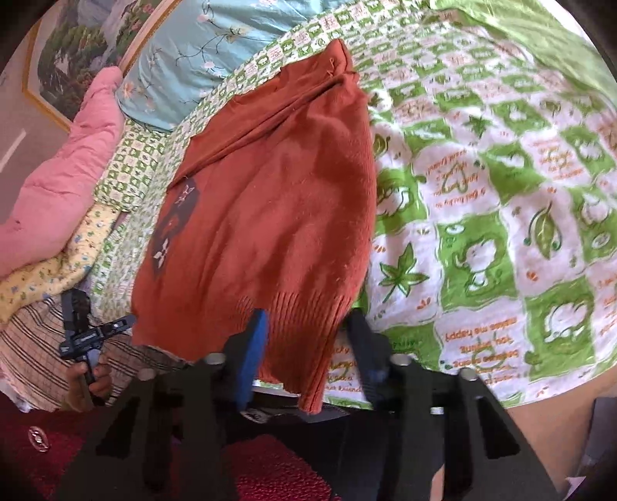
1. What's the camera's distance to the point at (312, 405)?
0.108 metres.
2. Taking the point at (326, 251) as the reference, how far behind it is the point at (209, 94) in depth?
0.476 metres.
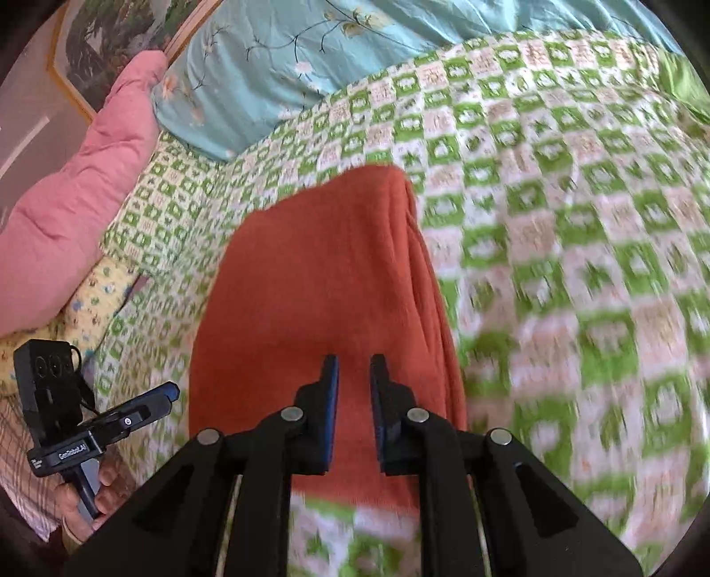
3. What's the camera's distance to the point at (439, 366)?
0.145 metres.
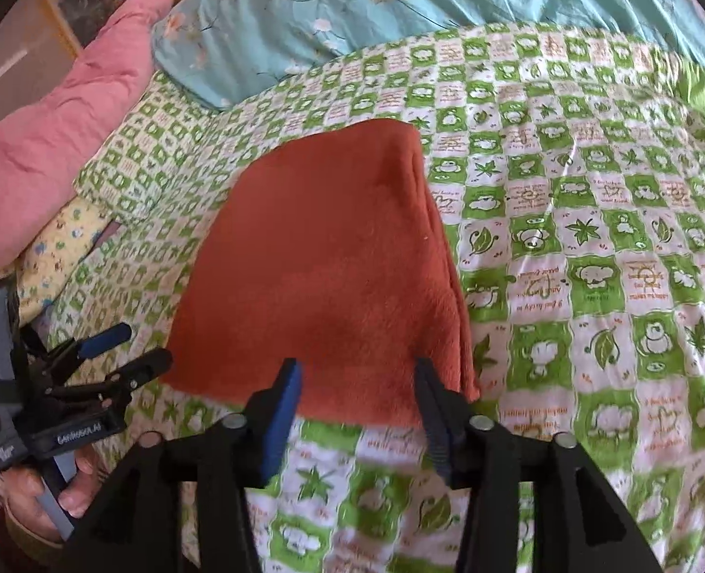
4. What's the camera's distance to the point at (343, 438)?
0.176 metres.
